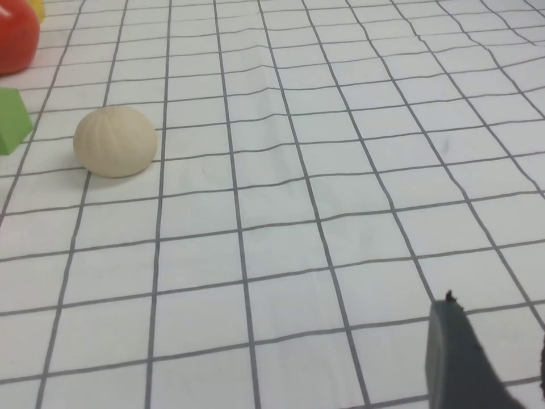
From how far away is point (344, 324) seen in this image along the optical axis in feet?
0.835

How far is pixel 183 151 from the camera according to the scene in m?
0.374

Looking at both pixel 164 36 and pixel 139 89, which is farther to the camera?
pixel 164 36

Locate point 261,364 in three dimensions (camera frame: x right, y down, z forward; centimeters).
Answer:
(-0.5, 7.5, 24.2)

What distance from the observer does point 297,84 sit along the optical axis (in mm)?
435

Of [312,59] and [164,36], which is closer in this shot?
[312,59]

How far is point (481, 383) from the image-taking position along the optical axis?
82mm

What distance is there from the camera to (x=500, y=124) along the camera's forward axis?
1.231 feet

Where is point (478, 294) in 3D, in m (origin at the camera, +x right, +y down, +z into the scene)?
(0.108, 0.047, 0.263)

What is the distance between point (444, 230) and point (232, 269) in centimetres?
12.6

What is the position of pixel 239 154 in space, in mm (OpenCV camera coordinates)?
(-23, -36, 368)

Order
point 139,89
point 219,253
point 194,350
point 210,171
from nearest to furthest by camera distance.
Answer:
point 194,350 → point 219,253 → point 210,171 → point 139,89

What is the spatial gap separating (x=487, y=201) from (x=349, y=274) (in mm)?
107

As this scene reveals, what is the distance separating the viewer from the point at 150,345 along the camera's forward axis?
25.4 centimetres

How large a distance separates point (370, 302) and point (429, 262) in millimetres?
45

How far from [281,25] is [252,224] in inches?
11.31

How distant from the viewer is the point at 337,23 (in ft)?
1.709

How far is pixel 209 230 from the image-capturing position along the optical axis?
312 millimetres

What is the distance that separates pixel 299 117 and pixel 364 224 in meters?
0.126

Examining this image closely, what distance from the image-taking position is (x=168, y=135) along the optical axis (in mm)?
390

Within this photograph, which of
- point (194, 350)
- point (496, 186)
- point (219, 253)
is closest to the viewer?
point (194, 350)

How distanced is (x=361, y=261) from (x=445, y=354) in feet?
0.649

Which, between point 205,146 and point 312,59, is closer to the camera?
point 205,146
